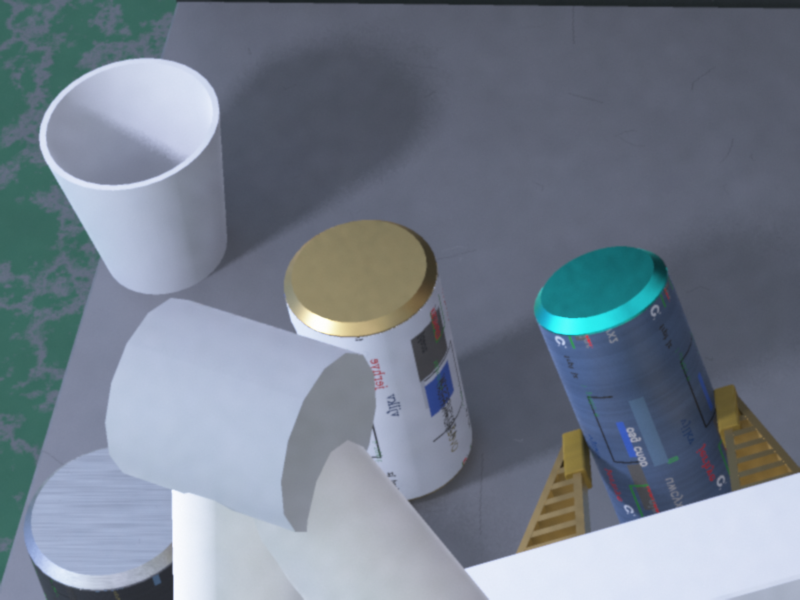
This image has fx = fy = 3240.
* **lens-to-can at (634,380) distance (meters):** 1.2
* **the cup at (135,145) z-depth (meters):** 1.6
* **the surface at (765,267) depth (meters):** 1.5
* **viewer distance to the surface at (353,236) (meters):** 1.4
